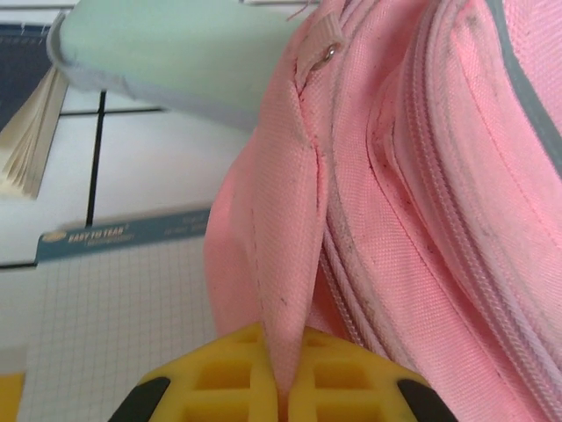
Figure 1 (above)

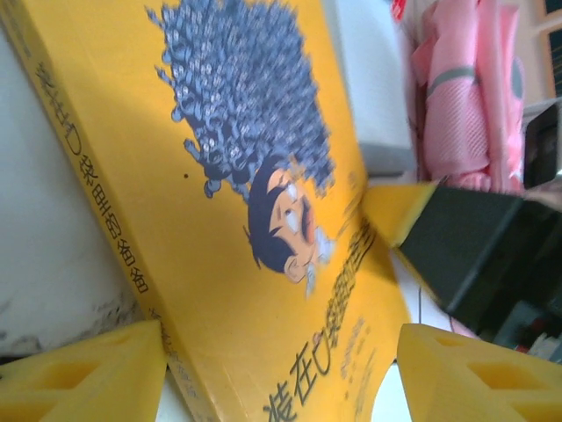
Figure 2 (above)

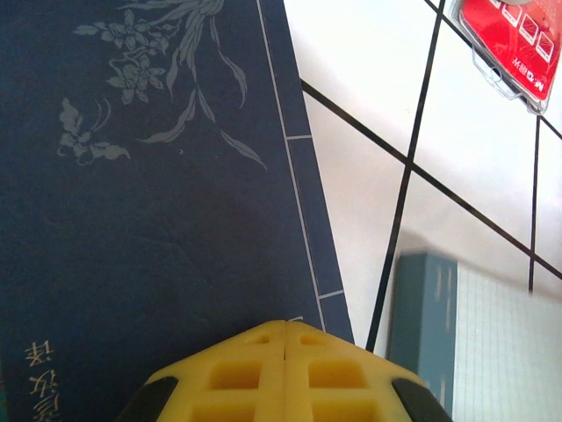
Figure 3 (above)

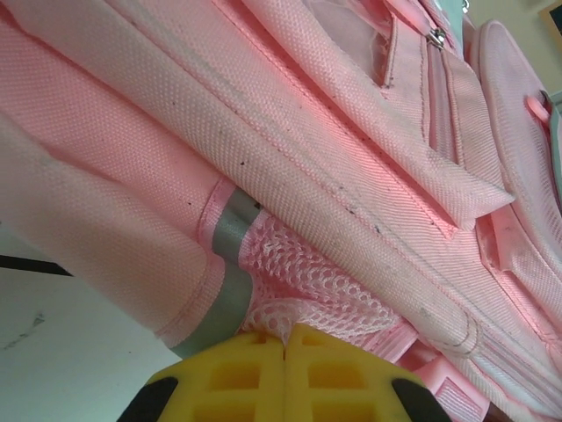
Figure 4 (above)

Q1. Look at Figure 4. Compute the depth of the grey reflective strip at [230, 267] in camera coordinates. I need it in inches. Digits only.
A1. 3.3

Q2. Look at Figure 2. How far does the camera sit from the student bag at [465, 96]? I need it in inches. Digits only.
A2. 11.2

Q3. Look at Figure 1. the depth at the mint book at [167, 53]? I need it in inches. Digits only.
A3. 8.2

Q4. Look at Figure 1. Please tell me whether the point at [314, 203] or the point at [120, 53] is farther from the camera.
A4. point at [120, 53]

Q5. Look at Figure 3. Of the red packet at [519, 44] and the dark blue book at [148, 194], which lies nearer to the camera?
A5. dark blue book

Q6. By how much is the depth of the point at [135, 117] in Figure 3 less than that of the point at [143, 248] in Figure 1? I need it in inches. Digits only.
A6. 4.1

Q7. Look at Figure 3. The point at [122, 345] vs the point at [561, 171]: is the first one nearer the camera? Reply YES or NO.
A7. YES

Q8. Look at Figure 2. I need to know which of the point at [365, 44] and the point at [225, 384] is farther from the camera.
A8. point at [365, 44]

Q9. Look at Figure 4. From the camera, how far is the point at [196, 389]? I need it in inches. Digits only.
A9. 2.4

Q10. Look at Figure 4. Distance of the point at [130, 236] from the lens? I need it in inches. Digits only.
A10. 3.0

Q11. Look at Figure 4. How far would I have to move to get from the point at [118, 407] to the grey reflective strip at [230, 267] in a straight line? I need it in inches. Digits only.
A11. 3.3

